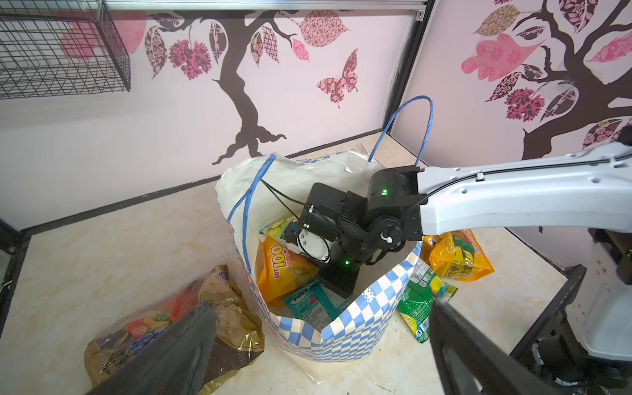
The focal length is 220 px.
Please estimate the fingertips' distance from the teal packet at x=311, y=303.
About 38.2 cm.
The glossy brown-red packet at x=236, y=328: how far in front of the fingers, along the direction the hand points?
About 16.9 cm.
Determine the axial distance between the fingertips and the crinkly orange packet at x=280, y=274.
About 27.0 cm.
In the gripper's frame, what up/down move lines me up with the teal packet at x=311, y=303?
Down by 30.1 cm.
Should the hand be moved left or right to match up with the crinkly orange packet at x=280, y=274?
Left.
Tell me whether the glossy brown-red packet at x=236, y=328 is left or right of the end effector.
Left.
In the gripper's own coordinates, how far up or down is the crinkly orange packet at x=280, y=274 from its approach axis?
Down by 26.3 cm.
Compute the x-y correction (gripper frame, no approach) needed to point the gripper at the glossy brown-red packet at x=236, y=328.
Left by 13.6 cm, down by 27.3 cm.
